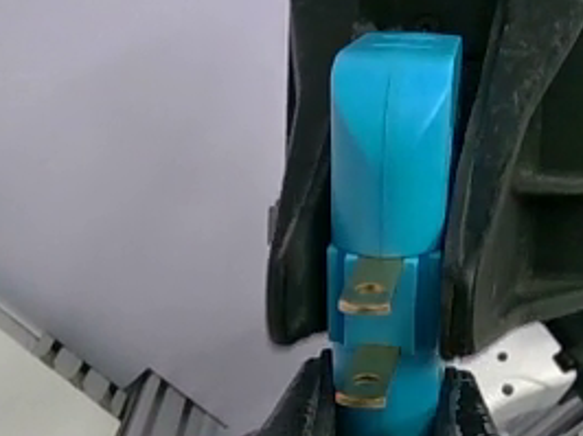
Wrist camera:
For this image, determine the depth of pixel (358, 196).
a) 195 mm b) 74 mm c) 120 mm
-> c) 120 mm
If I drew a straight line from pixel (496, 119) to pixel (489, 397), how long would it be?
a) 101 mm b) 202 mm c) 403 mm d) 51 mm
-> c) 403 mm
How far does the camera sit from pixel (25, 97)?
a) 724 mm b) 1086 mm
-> a) 724 mm
